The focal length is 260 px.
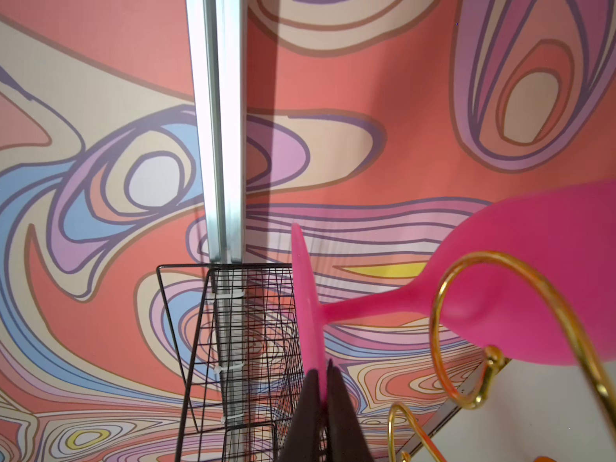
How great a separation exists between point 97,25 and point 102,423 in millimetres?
631

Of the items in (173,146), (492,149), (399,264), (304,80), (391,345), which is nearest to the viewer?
(304,80)

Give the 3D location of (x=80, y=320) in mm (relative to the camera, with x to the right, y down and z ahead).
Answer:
(-294, 109, 355)

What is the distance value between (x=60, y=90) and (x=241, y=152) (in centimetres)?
14.3

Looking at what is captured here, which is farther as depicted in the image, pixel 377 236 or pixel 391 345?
pixel 391 345

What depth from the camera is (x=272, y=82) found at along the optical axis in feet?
0.686

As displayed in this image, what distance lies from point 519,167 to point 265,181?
0.873 feet

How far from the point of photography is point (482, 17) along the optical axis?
193 mm

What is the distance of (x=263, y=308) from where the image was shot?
1.193 ft

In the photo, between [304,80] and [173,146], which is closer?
[304,80]

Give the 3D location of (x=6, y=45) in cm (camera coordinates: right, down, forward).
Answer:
(-20.1, -11.7, 18.6)

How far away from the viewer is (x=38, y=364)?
0.401 meters

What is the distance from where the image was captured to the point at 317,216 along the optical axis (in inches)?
11.32

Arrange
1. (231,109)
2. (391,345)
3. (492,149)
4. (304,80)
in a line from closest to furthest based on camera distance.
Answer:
(231,109)
(304,80)
(492,149)
(391,345)

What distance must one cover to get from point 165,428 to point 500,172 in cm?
71.9

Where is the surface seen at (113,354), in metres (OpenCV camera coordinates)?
(-0.287, 0.171, 0.403)

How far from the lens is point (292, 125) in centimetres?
23.0

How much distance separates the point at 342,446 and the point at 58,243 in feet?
1.150

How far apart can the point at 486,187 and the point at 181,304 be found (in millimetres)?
392

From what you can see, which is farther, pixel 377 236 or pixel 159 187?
pixel 377 236

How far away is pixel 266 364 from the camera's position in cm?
44.5

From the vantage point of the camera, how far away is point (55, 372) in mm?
416

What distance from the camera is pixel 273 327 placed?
0.395 metres
